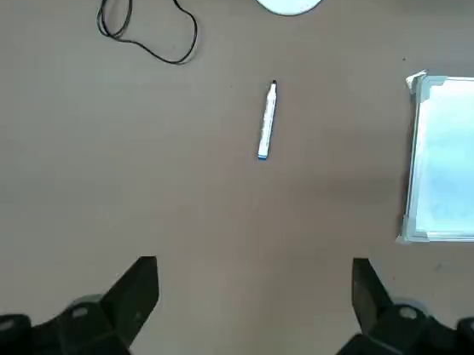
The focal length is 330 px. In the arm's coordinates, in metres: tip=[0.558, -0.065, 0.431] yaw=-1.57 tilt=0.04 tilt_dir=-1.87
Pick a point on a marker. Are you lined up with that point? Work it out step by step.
Marker: at (268, 121)
Where the gripper would land: (265, 151)
Error right in the image: about 0.006 m
Error up in the image: about 0.052 m
Image right, in the arm's axes = (cos(yaw), sin(yaw)) = (cos(-1.57), sin(-1.57)) = (0.001, -1.000)
Image up, in the arm's axes = (-sin(yaw), cos(yaw)) = (1.000, 0.001)
Move = error right * image right + error up * image up = 0.006 * (0.001, -1.000) + 0.052 * (1.000, 0.001) = (0.052, -0.006) m
New position = tip + move = (0.558, -0.065) + (0.052, -0.006) = (0.610, -0.071) m
Distance to move = sqrt(0.052^2 + (-0.006)^2) = 0.052 m
Lined up (within 0.02 m)? 0.052 >= 0.02, so no
